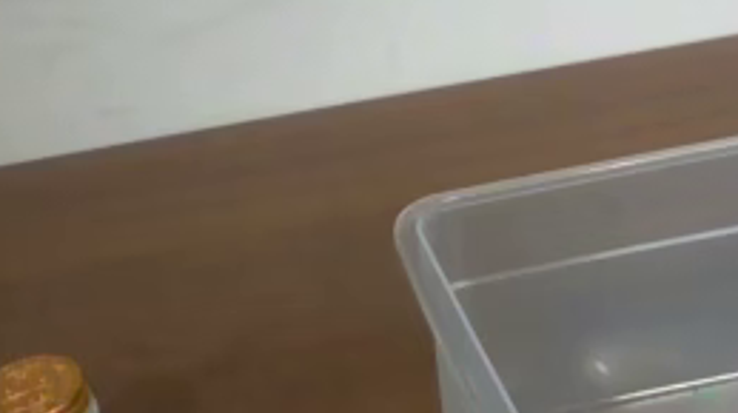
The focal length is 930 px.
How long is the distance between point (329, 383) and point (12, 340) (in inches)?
6.23

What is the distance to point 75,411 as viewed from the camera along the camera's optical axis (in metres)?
0.31

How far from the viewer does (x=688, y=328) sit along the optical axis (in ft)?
1.15

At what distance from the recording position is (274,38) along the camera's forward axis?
60.0cm

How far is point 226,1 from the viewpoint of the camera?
22.95 inches

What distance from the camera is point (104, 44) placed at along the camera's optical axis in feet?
1.89

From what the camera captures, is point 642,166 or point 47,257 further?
point 47,257

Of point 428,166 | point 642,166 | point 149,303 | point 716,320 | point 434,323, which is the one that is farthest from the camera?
point 428,166

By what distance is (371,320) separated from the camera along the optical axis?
1.361 feet

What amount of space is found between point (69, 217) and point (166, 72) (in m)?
0.12

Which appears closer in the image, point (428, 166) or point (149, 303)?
point (149, 303)

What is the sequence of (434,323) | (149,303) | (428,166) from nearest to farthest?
(434,323) < (149,303) < (428,166)

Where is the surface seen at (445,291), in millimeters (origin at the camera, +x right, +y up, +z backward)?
(21, -24, -261)

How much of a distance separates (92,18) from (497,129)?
260 millimetres

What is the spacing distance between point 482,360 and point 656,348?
139mm

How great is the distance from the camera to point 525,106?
59.9 centimetres

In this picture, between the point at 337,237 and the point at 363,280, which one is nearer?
the point at 363,280

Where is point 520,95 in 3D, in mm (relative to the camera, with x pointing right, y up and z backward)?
(95, 71, -613)

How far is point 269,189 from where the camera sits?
0.53 metres

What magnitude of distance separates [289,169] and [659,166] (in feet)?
0.91

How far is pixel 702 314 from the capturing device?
0.35 metres

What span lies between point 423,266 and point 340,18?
36.1 cm

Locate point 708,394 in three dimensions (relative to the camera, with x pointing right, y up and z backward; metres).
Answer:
(0.126, -0.071, -0.359)
